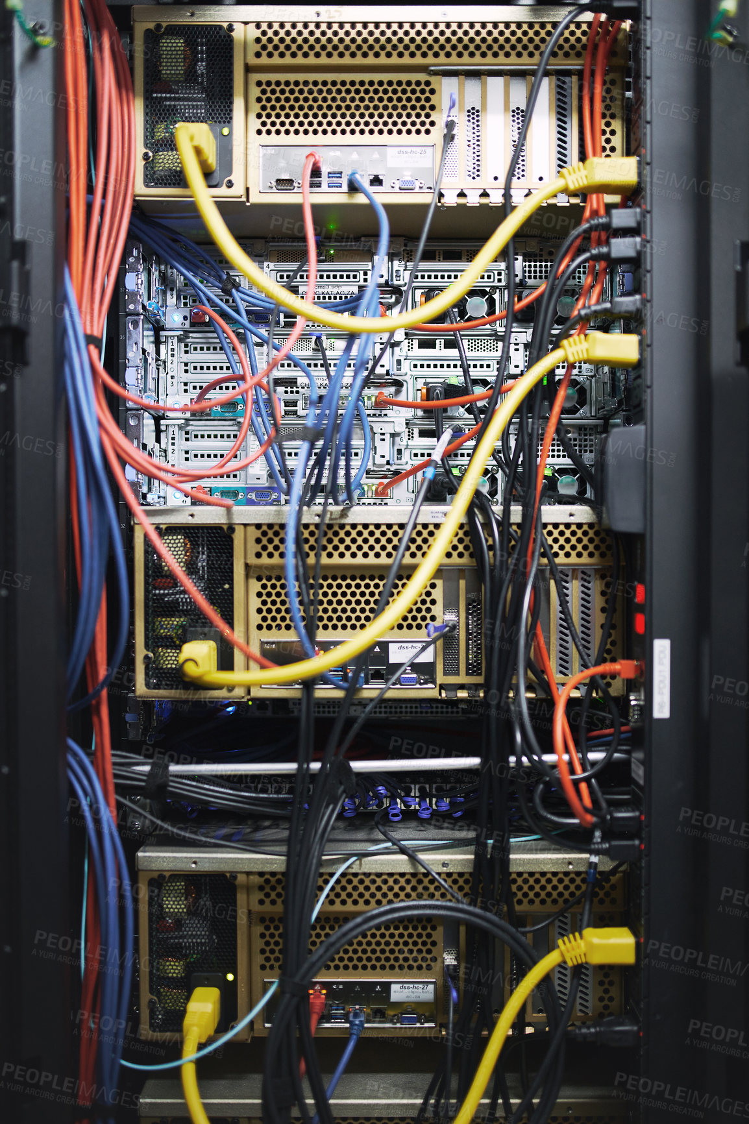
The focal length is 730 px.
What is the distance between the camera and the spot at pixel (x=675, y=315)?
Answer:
626 millimetres
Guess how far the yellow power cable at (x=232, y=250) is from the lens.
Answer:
611 millimetres
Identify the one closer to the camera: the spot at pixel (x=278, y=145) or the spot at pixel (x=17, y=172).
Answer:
the spot at pixel (x=17, y=172)
